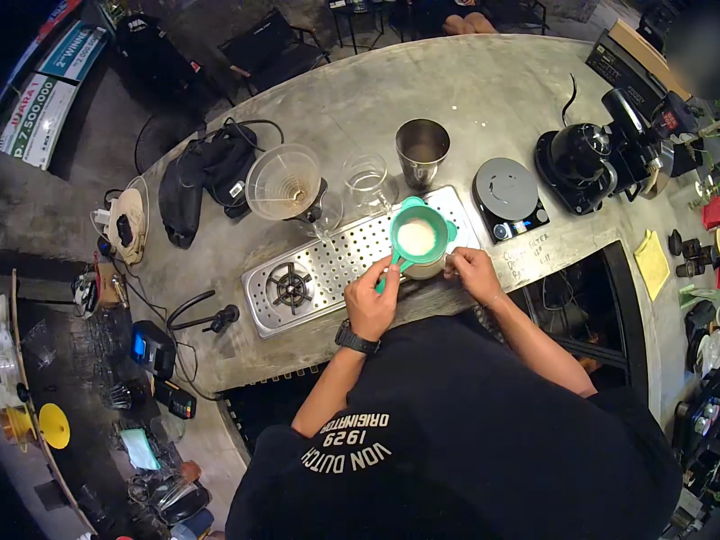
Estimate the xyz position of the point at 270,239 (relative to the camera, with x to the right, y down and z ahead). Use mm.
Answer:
(-210, -71, 621)

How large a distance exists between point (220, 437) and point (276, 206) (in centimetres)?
64.6

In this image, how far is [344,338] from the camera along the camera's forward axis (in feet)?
1.332

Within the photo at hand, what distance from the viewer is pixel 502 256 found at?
533 mm

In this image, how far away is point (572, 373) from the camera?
1.013 feet

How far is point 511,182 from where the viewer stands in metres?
0.502

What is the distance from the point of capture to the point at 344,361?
1.282 ft

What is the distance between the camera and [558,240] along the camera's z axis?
0.507 m

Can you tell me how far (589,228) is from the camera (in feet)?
1.618

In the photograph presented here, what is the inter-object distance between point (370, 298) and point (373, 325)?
4.0 centimetres

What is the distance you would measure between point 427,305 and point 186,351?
64.8 cm

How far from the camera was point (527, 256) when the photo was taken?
51.8 cm

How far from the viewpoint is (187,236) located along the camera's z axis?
639 millimetres

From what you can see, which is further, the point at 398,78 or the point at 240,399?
the point at 240,399

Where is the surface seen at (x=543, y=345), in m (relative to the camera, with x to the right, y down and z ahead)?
(0.280, 0.116, 0.345)

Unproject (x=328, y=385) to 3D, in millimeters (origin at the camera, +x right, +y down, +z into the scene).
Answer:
(-50, 175, 394)

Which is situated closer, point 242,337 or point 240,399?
point 242,337

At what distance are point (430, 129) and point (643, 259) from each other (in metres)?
0.682

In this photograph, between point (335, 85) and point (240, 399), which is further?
point (240, 399)

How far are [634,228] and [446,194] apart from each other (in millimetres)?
579

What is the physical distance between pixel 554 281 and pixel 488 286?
1113 millimetres
